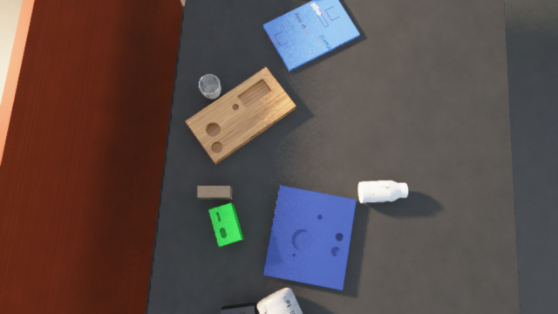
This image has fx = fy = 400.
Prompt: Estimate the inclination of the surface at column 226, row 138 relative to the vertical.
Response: 89 deg

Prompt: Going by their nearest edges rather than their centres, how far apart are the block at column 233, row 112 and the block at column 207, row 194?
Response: 2.0 in

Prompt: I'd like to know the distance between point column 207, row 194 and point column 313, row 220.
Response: 8.8 in

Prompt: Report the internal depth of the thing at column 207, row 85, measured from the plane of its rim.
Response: 1.6 in

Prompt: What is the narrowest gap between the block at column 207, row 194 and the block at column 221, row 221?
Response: 0.5 in

